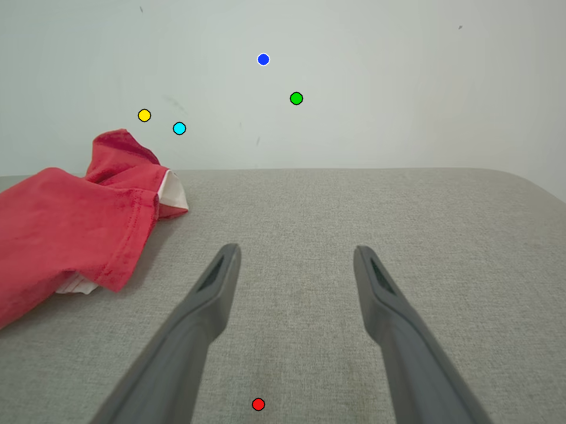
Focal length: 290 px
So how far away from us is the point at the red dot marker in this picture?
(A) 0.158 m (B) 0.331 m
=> A
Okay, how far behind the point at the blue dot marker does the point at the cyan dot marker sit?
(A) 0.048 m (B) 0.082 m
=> B
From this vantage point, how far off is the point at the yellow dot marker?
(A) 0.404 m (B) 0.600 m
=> B
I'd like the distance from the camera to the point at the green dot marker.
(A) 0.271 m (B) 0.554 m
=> B
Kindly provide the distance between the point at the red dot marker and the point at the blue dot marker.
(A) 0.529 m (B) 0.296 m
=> A
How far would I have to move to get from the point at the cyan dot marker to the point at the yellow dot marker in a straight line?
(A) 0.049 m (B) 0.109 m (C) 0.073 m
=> C
